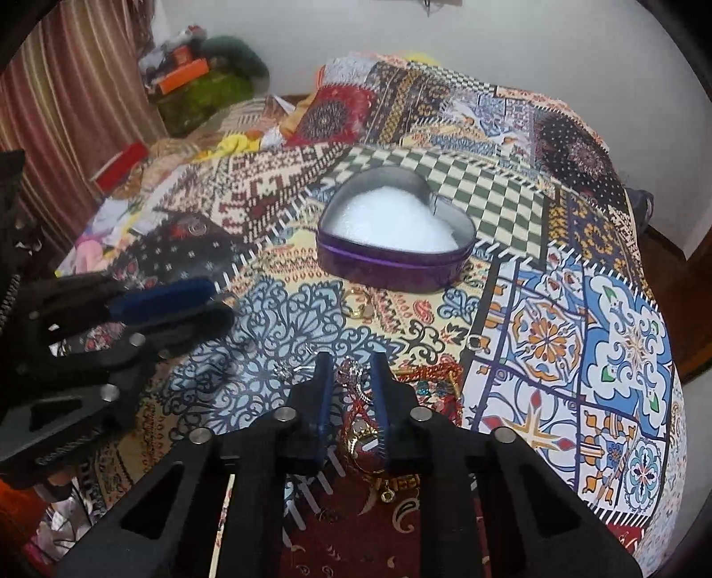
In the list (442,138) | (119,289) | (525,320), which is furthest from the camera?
(442,138)

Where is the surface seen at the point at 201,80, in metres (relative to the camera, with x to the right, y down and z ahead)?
(-0.780, -1.148, 0.982)

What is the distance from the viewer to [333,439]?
0.11 metres

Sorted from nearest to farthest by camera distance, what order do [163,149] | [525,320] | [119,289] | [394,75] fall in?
1. [119,289]
2. [525,320]
3. [394,75]
4. [163,149]

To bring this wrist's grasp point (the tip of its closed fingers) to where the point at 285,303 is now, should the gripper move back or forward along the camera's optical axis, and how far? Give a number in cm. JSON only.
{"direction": "forward", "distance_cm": 3.5}

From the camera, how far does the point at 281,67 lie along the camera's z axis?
3.855 ft

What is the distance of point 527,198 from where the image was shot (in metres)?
0.21

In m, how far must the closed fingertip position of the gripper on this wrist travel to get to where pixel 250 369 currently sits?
0.05

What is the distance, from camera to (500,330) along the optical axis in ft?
0.49

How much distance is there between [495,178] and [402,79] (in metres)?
0.44

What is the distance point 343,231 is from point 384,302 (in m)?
0.05

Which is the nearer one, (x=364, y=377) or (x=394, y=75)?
(x=364, y=377)

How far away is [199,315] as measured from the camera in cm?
11.1

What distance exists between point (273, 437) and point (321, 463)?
0.60 inches

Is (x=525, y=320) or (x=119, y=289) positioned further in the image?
(x=525, y=320)

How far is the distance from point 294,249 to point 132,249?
0.18m

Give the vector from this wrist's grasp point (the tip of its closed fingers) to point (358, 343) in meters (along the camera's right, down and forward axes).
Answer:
(0.005, -0.010, 0.019)

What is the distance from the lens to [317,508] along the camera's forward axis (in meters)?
0.09

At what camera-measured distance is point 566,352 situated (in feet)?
0.44

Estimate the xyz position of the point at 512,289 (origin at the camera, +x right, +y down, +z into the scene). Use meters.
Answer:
(0.115, -0.003, 0.166)

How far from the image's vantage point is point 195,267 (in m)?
0.19

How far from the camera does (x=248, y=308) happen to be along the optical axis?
16.2cm

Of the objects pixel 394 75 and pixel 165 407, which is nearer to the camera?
pixel 165 407

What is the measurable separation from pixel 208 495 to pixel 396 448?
5.4 centimetres

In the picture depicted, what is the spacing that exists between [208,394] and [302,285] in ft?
0.29

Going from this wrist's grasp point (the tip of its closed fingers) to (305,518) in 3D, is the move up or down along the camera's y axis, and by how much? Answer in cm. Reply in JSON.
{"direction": "down", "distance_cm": 5.5}

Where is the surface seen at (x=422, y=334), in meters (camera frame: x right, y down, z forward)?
(0.043, 0.023, 0.152)
